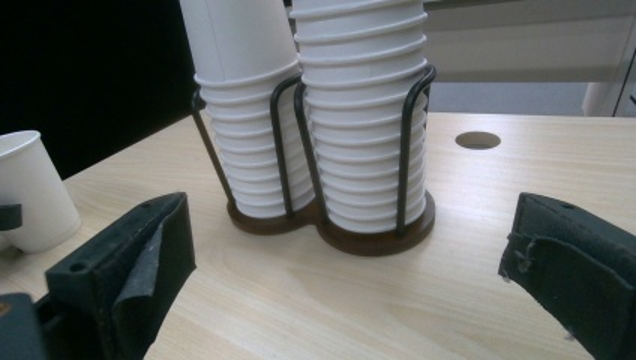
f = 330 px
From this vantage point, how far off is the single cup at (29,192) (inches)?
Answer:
approximately 12 in
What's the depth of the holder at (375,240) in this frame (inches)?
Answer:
approximately 10 in
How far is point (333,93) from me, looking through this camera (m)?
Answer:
approximately 0.21 m
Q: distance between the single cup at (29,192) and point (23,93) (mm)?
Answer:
approximately 769 mm
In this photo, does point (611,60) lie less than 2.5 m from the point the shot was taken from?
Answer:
yes
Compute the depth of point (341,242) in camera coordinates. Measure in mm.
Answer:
approximately 264 mm
